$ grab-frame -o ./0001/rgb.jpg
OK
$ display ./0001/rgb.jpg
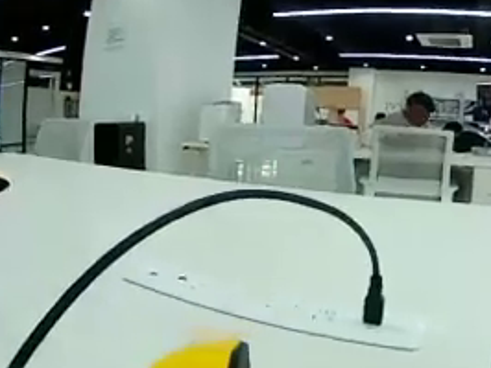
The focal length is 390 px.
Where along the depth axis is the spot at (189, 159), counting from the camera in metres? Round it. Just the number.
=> 3.1
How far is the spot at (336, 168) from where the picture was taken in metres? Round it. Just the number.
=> 1.2
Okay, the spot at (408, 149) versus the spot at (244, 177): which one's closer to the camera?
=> spot at (244, 177)
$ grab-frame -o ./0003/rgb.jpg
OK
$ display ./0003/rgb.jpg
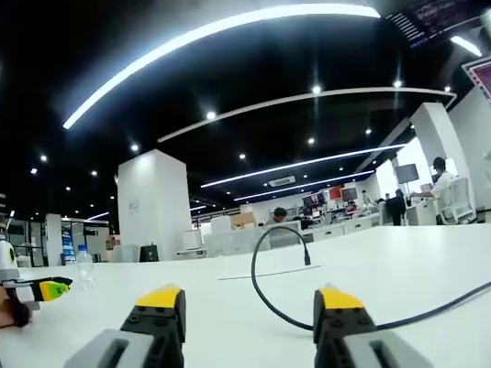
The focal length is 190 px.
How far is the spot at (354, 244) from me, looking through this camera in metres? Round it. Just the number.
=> 0.6
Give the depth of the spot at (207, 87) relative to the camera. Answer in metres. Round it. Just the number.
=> 2.6
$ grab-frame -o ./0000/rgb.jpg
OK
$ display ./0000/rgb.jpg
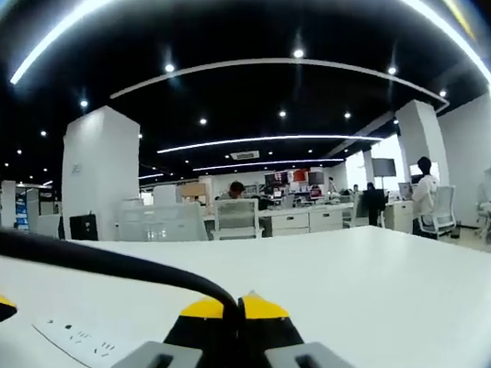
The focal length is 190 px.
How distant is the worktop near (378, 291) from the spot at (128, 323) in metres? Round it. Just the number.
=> 0.3
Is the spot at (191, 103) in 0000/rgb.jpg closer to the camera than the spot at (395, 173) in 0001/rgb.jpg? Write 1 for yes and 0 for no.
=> 0
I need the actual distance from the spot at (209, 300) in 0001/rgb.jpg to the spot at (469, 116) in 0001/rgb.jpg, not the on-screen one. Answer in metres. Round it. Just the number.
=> 5.1
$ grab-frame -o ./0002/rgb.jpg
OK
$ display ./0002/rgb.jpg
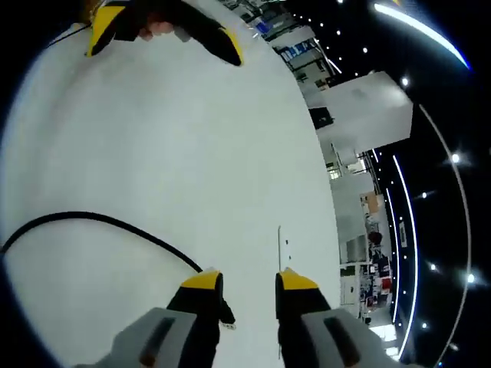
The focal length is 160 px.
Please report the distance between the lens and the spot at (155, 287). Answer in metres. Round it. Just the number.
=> 0.1
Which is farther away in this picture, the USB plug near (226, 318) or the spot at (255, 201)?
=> spot at (255, 201)
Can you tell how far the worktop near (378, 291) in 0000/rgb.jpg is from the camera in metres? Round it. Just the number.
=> 0.2
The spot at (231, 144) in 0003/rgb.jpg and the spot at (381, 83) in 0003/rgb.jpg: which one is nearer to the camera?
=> spot at (381, 83) in 0003/rgb.jpg
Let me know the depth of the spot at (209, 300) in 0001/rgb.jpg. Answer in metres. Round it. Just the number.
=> 0.4
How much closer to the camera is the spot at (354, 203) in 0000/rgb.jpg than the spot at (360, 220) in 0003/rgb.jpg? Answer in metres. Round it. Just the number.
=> 0.3
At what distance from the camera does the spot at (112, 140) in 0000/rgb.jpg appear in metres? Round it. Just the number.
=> 2.4
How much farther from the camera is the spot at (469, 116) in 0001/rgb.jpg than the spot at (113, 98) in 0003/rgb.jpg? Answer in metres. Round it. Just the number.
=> 2.3
